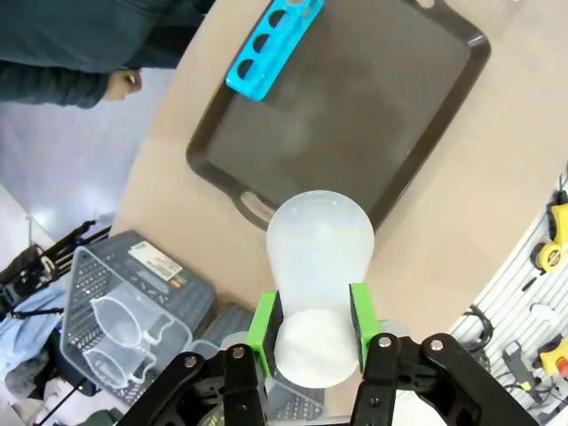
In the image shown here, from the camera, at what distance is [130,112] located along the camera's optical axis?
1.416 meters

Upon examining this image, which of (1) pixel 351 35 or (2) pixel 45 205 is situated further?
(2) pixel 45 205

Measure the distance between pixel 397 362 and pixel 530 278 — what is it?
687 millimetres

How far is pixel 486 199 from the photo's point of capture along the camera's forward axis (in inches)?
16.27

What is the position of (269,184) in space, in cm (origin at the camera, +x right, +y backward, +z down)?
(-2.5, -46.3, -4.9)

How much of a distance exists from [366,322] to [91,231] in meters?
1.905

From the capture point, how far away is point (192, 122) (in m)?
0.460

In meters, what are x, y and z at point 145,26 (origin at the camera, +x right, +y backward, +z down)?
(-0.227, -0.418, -0.308)

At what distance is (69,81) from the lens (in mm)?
455

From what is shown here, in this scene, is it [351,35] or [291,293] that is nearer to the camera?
[291,293]

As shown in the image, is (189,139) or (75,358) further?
(75,358)

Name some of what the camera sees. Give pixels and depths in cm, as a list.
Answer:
- blue rack (266, 49): 35.6 cm

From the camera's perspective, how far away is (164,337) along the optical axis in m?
0.579

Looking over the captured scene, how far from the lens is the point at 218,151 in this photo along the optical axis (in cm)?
46.2

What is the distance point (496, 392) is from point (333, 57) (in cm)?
42.3

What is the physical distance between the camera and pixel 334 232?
0.654 feet

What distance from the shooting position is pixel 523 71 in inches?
13.70

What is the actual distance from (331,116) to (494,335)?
62.2 centimetres
